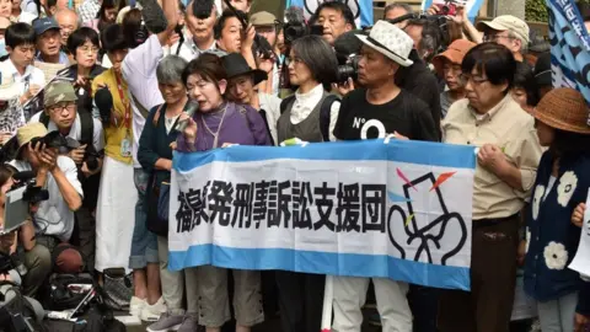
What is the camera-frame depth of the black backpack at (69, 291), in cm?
877.3
